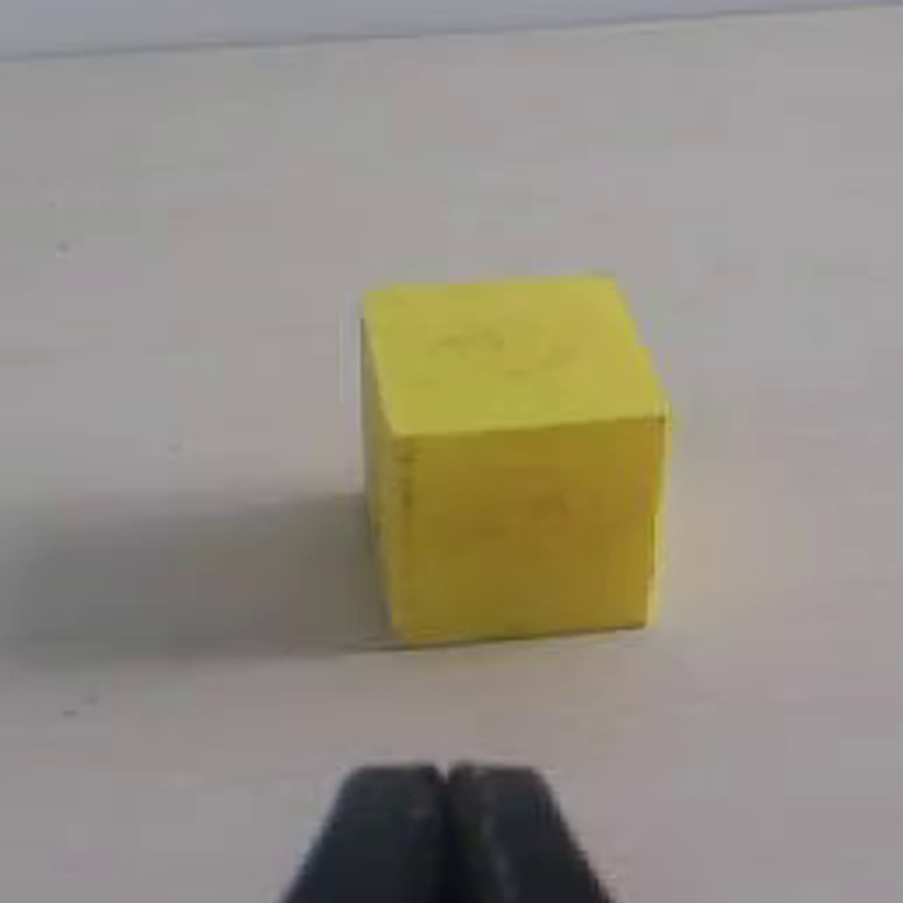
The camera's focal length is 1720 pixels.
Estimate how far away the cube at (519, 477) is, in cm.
38.4
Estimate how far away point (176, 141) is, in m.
0.587
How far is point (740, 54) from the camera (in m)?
0.634
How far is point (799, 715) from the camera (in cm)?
36.3
